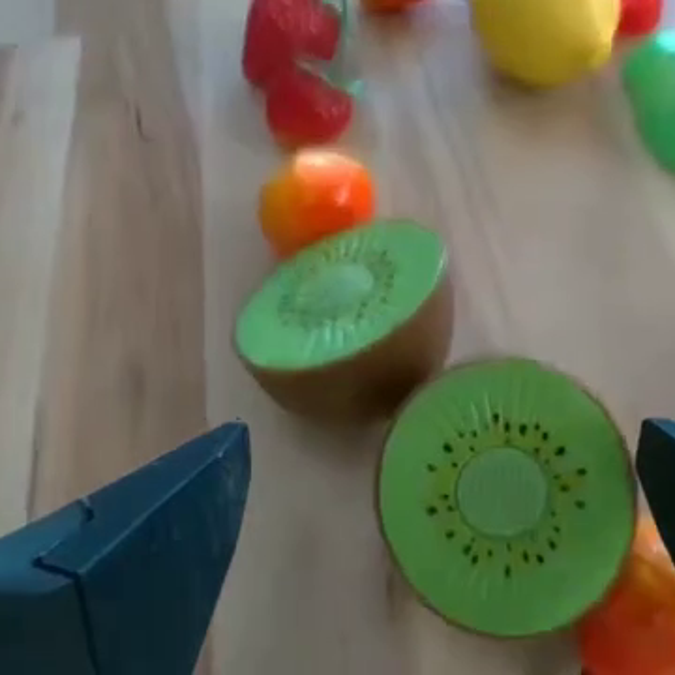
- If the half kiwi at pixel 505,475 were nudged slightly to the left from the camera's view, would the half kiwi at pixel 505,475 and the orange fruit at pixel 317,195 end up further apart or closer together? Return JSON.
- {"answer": "closer together"}
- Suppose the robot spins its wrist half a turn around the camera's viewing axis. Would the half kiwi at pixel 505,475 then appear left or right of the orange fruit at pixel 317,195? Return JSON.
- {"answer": "left"}
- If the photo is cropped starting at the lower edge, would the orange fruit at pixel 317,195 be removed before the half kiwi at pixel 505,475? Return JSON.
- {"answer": "no"}
